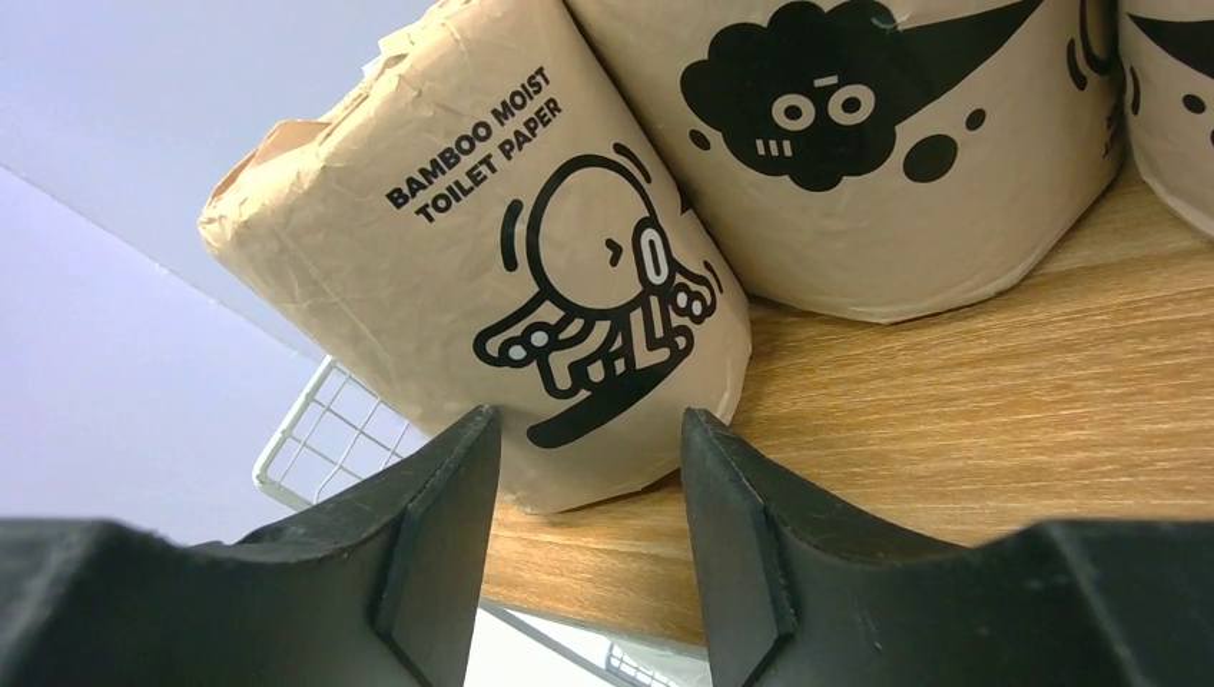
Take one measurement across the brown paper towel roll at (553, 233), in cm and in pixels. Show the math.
Real size ≈ 8.4 cm
Endpoints: (370, 382), (654, 152)
Size in pixels = √((654 - 370)² + (382 - 152)²) = 365 px
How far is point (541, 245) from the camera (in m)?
0.13
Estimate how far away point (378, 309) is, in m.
0.13
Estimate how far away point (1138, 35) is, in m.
0.10
